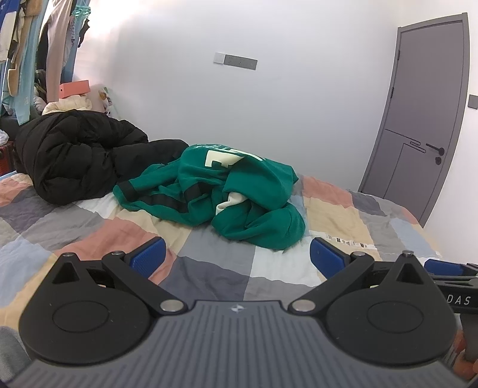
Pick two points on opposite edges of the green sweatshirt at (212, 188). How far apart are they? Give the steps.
Real size ≈ 45.7 cm
Edges: (146, 169), (299, 213)
Size in pixels = √((299 - 146)² + (213 - 169)²) = 159 px
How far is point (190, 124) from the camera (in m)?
1.77
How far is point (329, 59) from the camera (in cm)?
151.9
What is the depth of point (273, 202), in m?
0.56
